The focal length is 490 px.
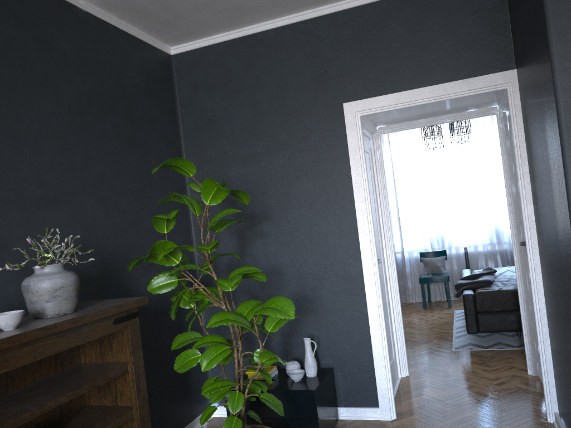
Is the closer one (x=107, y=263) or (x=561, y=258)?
(x=561, y=258)

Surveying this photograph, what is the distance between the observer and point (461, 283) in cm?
531

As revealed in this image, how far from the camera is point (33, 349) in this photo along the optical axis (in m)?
1.95

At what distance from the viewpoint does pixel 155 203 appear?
141 inches

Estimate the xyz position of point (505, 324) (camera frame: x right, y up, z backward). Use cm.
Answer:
(216, -101, -485)

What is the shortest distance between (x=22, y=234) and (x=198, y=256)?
1669 millimetres

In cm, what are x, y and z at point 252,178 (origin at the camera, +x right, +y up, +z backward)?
(-26, 34, -383)

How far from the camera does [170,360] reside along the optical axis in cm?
354

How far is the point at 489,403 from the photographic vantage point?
3.59 meters

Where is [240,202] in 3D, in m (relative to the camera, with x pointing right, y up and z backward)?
(-0.35, 0.15, -3.87)

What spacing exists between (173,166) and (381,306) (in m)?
1.76

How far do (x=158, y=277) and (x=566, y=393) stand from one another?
2.39 metres

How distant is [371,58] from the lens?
3.50 m

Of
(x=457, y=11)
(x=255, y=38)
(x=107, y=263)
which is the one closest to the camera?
(x=107, y=263)

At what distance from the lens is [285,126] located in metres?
3.73

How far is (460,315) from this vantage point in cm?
657

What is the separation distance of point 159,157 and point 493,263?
18.6 ft

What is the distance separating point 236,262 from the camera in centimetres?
390

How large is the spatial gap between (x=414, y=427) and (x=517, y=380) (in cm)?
118

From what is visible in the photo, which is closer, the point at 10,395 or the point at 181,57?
the point at 10,395

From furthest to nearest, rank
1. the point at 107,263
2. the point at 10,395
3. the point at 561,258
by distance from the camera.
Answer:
the point at 107,263 → the point at 561,258 → the point at 10,395

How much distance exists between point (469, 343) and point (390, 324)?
4.77 feet

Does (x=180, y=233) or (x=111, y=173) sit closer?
(x=111, y=173)
